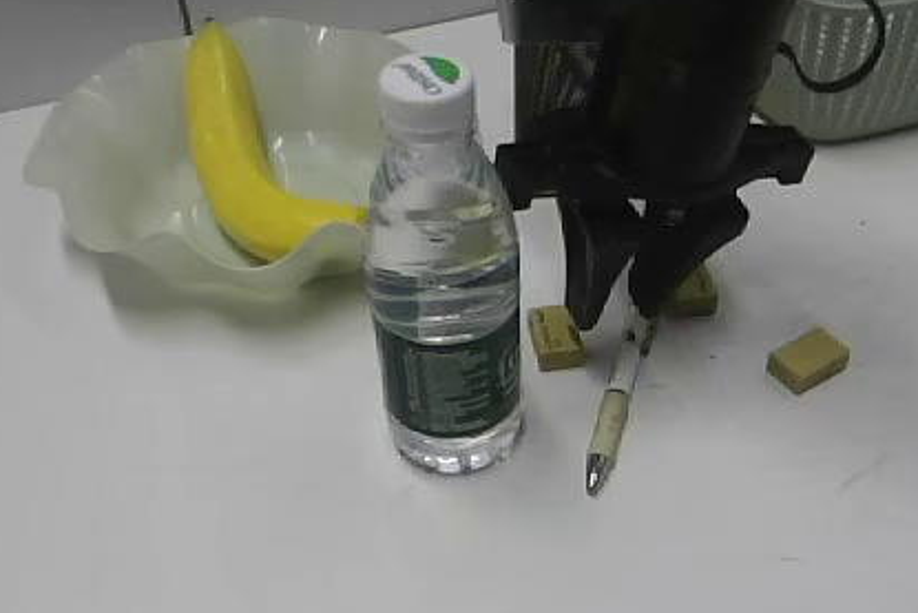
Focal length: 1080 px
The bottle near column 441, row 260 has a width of 0.054 m.
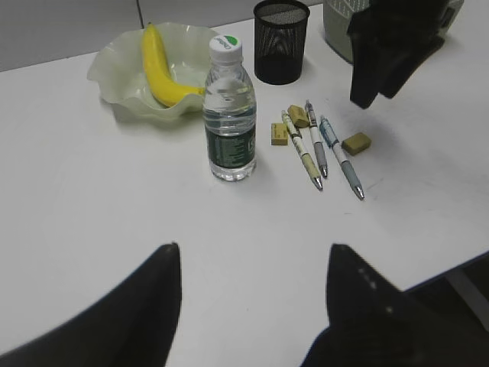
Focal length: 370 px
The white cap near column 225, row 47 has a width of 0.029 m.
